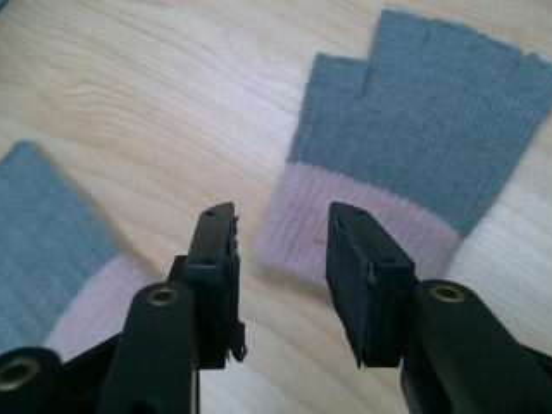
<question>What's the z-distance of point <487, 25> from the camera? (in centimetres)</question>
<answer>About 20.7 centimetres.</answer>
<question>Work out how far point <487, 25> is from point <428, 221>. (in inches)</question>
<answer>About 4.7 inches.</answer>
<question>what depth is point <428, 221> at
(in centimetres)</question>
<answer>About 17.1 centimetres.</answer>
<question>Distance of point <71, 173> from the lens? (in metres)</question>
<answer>About 0.207 metres.</answer>
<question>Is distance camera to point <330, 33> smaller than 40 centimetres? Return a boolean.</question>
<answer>True</answer>
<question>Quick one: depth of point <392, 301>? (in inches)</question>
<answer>About 2.9 inches.</answer>
